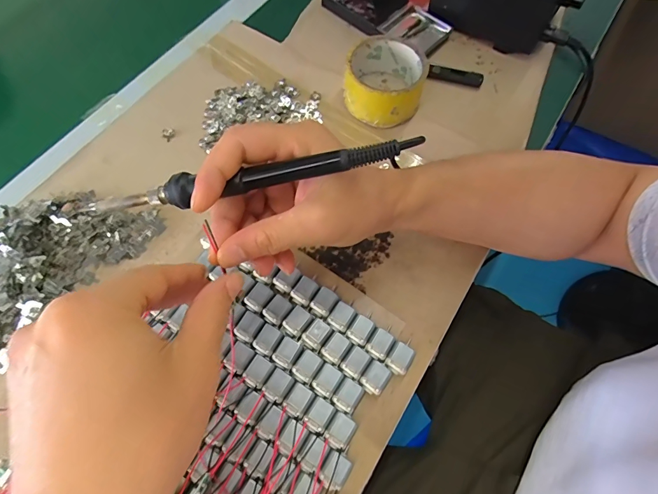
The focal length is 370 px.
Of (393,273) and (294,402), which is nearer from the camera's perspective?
(294,402)

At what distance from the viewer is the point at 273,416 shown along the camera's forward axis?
281mm

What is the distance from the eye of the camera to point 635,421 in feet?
0.903

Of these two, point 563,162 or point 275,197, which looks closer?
point 275,197

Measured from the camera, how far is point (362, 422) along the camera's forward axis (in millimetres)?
296

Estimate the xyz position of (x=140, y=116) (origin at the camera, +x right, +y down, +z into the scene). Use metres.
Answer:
(-0.206, -0.143, 0.402)

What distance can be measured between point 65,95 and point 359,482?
1.329 metres

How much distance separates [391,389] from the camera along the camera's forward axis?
0.305 m

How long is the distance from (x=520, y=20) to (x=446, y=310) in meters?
0.383

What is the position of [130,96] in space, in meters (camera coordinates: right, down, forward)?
(-0.225, -0.170, 0.416)

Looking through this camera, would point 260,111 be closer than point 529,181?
No

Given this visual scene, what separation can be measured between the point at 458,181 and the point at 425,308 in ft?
0.387

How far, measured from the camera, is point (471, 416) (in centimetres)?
41.8

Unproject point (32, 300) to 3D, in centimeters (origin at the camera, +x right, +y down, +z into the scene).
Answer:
(-25.1, 4.5, 31.1)

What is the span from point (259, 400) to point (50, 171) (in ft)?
1.035

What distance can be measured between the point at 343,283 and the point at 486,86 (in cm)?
30.0

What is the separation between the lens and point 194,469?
0.868 ft

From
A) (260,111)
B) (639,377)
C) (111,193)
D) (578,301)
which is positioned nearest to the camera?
(639,377)

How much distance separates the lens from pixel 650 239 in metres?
0.284

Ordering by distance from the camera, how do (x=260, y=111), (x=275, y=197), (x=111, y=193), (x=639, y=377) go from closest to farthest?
(x=275, y=197) < (x=639, y=377) < (x=111, y=193) < (x=260, y=111)

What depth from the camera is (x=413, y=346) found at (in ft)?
1.045

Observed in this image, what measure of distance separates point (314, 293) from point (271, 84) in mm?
263

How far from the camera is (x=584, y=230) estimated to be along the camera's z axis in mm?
305
